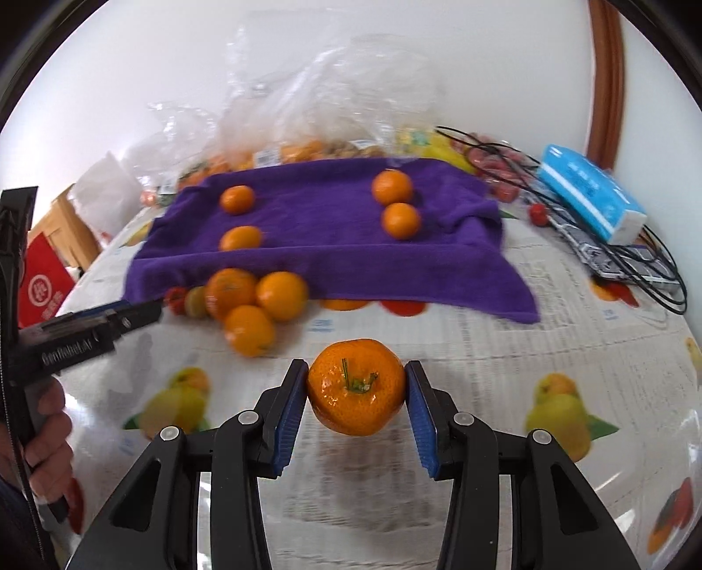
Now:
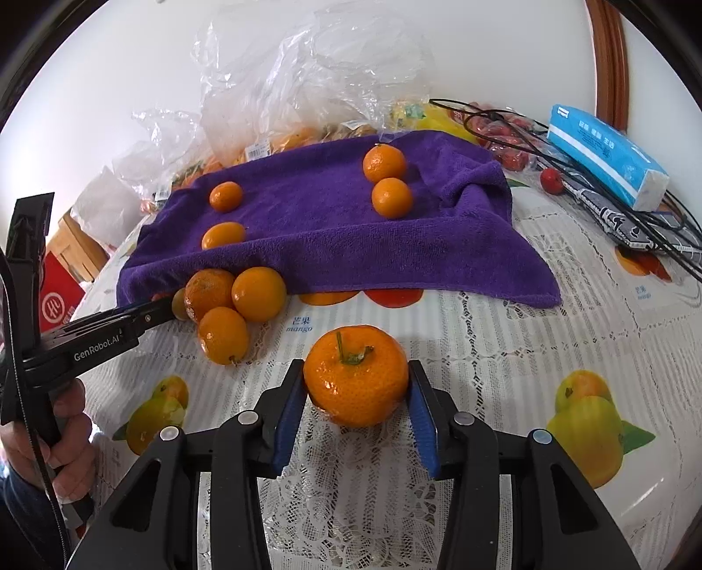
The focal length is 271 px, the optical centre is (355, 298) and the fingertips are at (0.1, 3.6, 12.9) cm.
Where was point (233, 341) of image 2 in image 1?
[260, 336]
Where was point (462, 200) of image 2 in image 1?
[463, 230]
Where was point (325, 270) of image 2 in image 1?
[342, 280]
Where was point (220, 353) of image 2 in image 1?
[249, 346]
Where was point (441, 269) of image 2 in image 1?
[443, 287]
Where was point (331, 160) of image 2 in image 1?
[340, 177]
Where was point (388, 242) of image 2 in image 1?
[399, 261]
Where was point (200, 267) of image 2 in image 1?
[222, 266]
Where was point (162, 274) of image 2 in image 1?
[179, 269]
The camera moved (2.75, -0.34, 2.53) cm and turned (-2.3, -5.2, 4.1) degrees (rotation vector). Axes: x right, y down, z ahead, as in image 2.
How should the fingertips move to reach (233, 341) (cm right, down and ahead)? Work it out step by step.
In image 1: (260, 336)
Lens distortion: too large to triangulate
Depth ≈ 13.9 cm
Right of the camera ≈ -6.8 cm
Down from the camera ≈ 2.4 cm
From the fingertips = (right, down, depth) - fingertips = (-6.8, 2.4, 13.9) - (0.1, 3.6, 12.9) = (-6.9, -1.2, 1.0) cm
Would closing now pinch that exact spot? no
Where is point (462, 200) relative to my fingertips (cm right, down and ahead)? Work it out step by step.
In image 1: (463, 230)
Lens distortion: large, but it has little effect on this depth
With the camera's turn undone = (463, 230) rotated by (2.3, 5.2, -4.1) degrees = (488, 206)
Disparity in x = 488 - 462 = 26 px
Pixels from centre = 488 - 355 = 133 px
Depth = (focal length * move right - pixels from centre * move ahead) / disparity = (271 * 2.75 - 133 * 2.53) / 26 = (745.25 - 336.49) / 26 = 408.76 / 26 = 15.7 cm
Right of the camera ≈ 6.9 cm
Down from the camera ≈ -6.3 cm
From the fingertips = (right, down, depth) - fingertips = (6.9, -6.3, 15.7) - (0.1, 3.6, 12.9) = (6.8, -9.9, 2.8) cm
Would closing now pinch that exact spot? no
